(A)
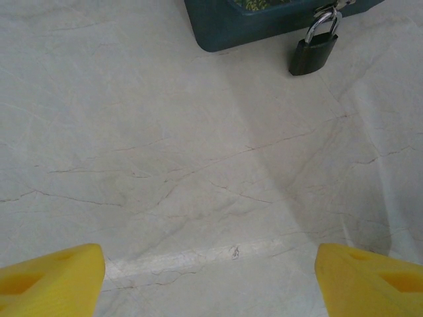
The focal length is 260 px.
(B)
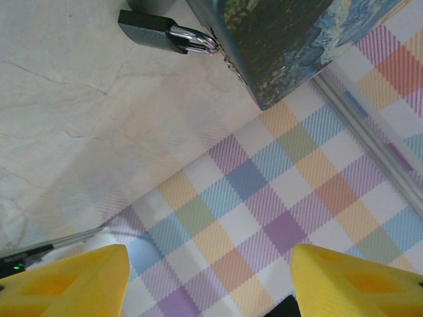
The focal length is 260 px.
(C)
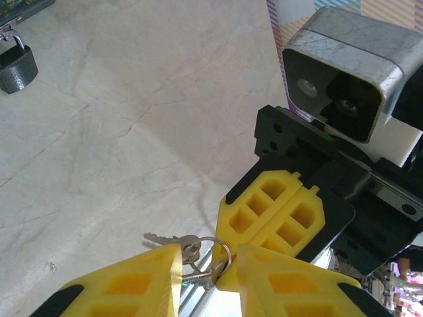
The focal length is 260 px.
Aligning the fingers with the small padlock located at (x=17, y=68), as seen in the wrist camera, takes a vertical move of 0.049 m up.
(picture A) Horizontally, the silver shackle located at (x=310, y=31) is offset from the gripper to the right.
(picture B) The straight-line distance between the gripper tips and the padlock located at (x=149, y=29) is 0.110 m.
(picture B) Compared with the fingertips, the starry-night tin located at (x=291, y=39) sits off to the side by 0.032 m to the right.
